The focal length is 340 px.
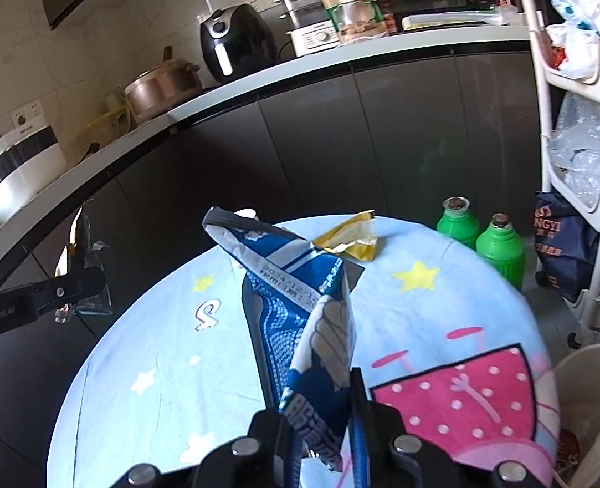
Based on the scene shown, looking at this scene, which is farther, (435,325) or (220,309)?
(220,309)

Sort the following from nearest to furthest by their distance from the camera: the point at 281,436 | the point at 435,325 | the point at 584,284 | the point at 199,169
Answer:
the point at 281,436
the point at 435,325
the point at 584,284
the point at 199,169

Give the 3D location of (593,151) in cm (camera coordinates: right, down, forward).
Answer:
(65.4, -24.7, 54.4)

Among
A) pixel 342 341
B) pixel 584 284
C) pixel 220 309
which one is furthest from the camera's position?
pixel 584 284

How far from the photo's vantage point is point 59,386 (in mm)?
542

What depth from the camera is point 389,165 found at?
3.449ft

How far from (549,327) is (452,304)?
790 mm

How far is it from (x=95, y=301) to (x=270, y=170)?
975mm

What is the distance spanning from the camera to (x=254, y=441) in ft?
0.240

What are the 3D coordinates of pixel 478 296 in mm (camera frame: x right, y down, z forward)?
(163, 44, 279)

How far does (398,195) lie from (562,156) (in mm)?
557

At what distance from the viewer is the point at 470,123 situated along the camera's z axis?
91.6 centimetres

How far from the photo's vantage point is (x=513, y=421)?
17.3cm

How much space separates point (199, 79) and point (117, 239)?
2.663ft

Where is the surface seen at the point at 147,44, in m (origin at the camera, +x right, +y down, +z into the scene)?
(-0.812, -1.078, 1.443)

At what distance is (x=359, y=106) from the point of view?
3.167ft

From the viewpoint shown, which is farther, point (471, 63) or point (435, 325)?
point (471, 63)

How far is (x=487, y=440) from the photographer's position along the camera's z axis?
17.0 cm

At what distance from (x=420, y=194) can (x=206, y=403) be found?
988mm

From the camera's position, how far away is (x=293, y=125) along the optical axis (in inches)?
40.82

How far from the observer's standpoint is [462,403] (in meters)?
0.202

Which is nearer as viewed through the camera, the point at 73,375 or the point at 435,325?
the point at 435,325

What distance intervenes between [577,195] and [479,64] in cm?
47.9
